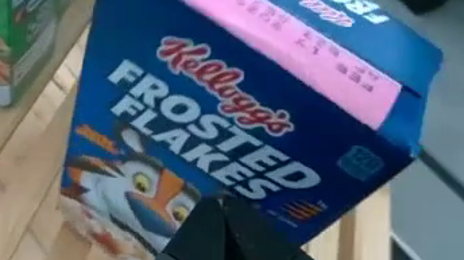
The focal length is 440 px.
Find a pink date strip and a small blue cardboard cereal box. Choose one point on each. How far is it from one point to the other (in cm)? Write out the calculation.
Pink date strip: pixel (310, 57), depth ≈ 8.2 cm
Small blue cardboard cereal box: pixel (254, 88), depth ≈ 8.5 cm
Difference in the image plane ≈ 1.1 cm
Depth difference = 8.5 - 8.2 = 0.3 cm
Straight-line distance = √(difference in the image plane² + depth difference²) = √(1.1² + 0.3²) = 1.1 cm
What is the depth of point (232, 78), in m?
0.086
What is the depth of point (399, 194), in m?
1.493
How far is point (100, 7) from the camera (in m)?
0.091
